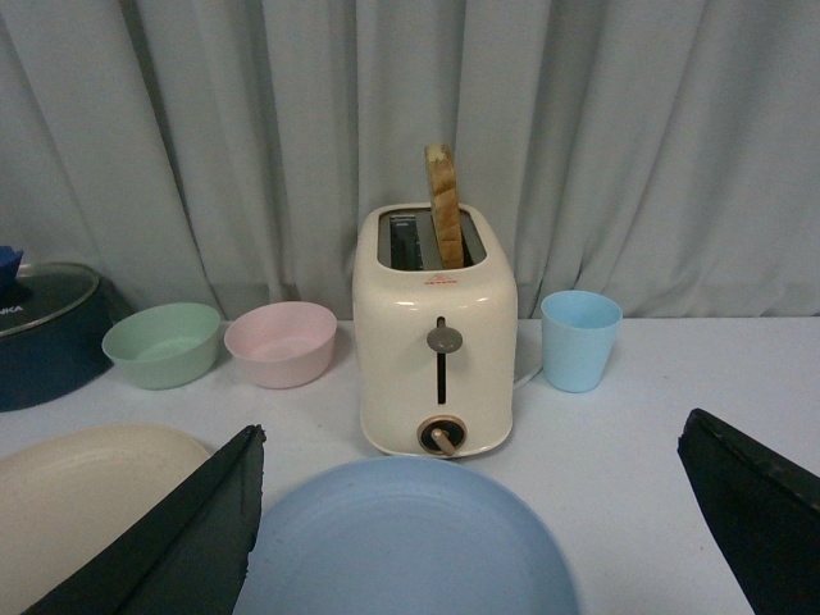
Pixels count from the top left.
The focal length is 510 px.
Prompt: If the camera were pointing due south, would the cream toaster be west or east of the light blue cup?
Response: east

Prompt: If a zoomed-in crop is centered on the light blue cup and I want it on the cream toaster instead, which way do I slide the crop, right or left?
Response: left

Prompt: Which thirds line could the beige plate at pixel x=74, y=490 reach without crossing the centre of the frame: left or right?
Response: left

Prompt: With col = int(2 * x / width), which index would the beige plate at pixel x=74, y=490 get, column 1 or column 0?
Response: column 0

